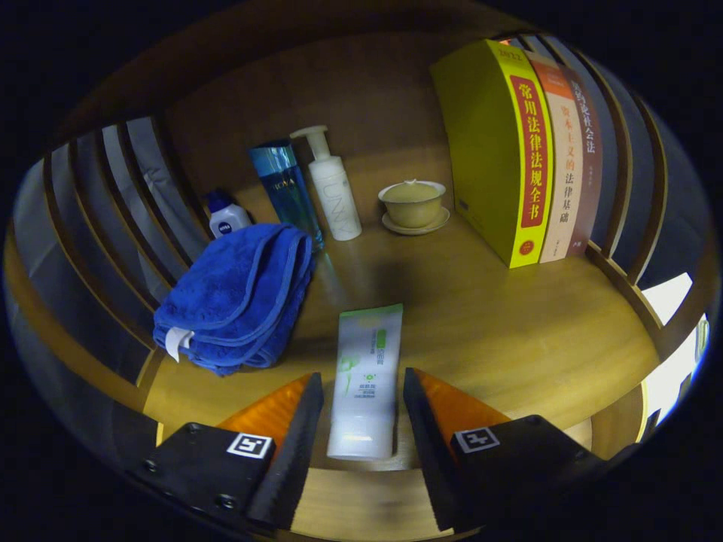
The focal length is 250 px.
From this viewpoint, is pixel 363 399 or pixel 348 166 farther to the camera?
pixel 348 166

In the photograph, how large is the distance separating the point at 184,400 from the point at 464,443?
288 mm

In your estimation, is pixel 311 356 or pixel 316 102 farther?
pixel 316 102

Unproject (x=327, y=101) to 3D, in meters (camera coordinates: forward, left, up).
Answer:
(0.278, 0.049, 0.290)

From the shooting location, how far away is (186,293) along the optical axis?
0.743 feet

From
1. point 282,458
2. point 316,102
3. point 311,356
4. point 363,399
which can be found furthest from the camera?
point 316,102

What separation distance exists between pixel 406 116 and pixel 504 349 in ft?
1.203

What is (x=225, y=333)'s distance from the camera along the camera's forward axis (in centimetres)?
19.8

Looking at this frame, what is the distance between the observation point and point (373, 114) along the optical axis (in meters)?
0.295

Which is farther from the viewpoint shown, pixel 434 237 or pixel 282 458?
pixel 434 237

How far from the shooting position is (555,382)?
0.440ft

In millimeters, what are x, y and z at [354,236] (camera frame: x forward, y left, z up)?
(387, 11, 62)

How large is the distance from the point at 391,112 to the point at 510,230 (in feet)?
0.839

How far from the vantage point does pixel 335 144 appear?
1.080 ft

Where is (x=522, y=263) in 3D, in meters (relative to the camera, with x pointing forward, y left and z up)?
(0.250, -0.192, 0.013)

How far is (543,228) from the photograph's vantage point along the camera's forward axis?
0.214 meters

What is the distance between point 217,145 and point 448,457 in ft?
1.624

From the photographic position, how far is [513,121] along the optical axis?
0.144 m

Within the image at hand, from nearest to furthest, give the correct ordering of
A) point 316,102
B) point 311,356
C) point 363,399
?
1. point 363,399
2. point 311,356
3. point 316,102

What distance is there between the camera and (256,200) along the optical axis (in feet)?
1.287

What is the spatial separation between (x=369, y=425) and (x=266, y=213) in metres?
0.405

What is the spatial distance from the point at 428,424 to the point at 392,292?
19.1 centimetres

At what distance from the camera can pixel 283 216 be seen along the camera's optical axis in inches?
13.05
